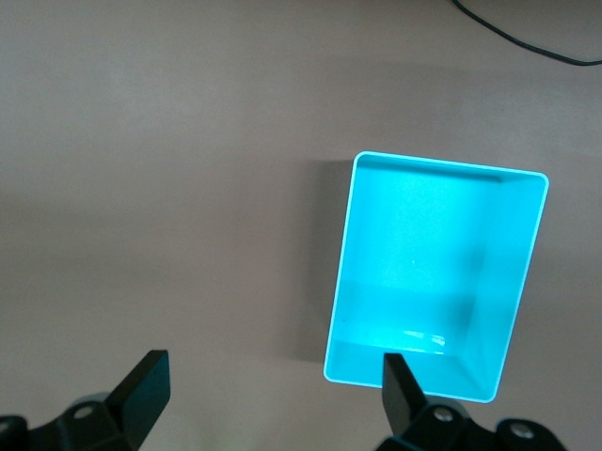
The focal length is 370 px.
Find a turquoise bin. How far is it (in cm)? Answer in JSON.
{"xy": [439, 234], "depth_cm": 53.5}
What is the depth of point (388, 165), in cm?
51.2
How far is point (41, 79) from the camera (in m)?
0.54
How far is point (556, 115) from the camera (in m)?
0.50
